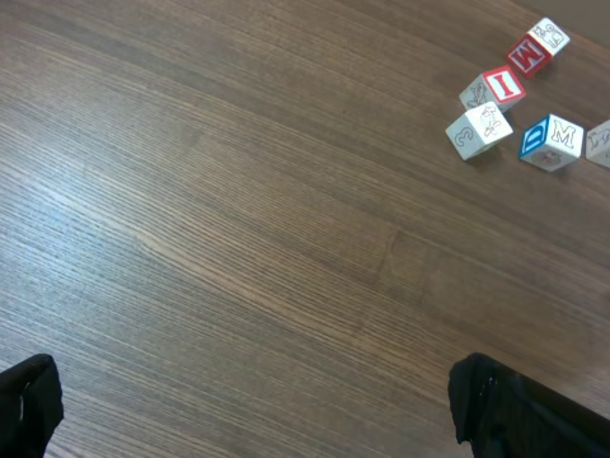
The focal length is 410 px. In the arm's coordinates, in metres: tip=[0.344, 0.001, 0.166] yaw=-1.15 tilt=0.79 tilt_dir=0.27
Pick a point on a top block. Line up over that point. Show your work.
Top block: pixel (545, 40)
Where the gripper would land: (218, 370)
Gap right in the picture: about 0.265 m
Gap up in the picture: about 0.269 m
Picture right, in the arm's axes = (cos(yaw), sin(yaw)) = (cos(-1.15), sin(-1.15)) = (0.408, -0.913)
Picture up, in the arm's axes = (-sin(yaw), cos(yaw)) = (0.913, 0.408)
Move = gap right * picture right + gap up * picture up = 0.265 * (0.408, -0.913) + 0.269 * (0.913, 0.408) = (0.354, -0.132) m
Goal = tip + move = (0.344, 0.001) + (0.354, -0.132) = (0.698, -0.131) m
Length of the move = sqrt(0.354^2 + (-0.132)^2) = 0.378 m
Lined up to begin with (within 0.02 m)? 0.378 >= 0.02, so no
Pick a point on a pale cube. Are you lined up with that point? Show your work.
Pale cube: pixel (481, 127)
Where the gripper would land: (218, 370)
Gap right in the picture: about 0.190 m
Gap up in the picture: about 0.177 m
Picture right, in the arm's axes = (cos(yaw), sin(yaw)) = (cos(-1.15), sin(-1.15)) = (0.408, -0.913)
Picture up, in the arm's axes = (-sin(yaw), cos(yaw)) = (0.913, 0.408)
Move = gap right * picture right + gap up * picture up = 0.190 * (0.408, -0.913) + 0.177 * (0.913, 0.408) = (0.239, -0.101) m
Goal = tip + move = (0.344, 0.001) + (0.239, -0.101) = (0.583, -0.100) m
Length of the move = sqrt(0.239^2 + (-0.101)^2) = 0.259 m
Lined up (within 0.02 m)? 0.259 >= 0.02, so no
